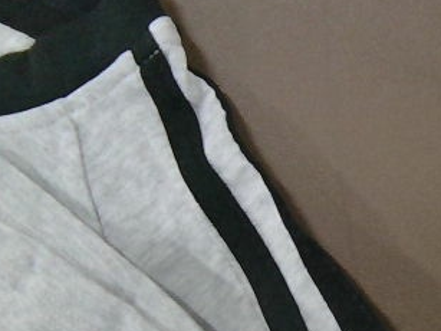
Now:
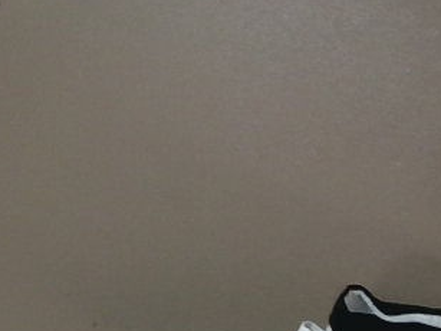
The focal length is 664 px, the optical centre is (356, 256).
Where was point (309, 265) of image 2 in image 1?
out of view
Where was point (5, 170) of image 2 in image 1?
out of view
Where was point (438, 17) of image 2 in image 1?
out of view
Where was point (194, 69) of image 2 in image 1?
out of view
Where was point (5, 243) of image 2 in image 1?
out of view
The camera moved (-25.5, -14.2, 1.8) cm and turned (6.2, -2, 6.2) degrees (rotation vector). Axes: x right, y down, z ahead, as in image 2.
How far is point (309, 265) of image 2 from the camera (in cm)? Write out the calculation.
Match in image 1: out of view, so can't triangulate
Depth ≈ 28.1 cm
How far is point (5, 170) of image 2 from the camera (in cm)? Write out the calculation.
Match in image 1: out of view, so can't triangulate
Depth ≈ 33.7 cm
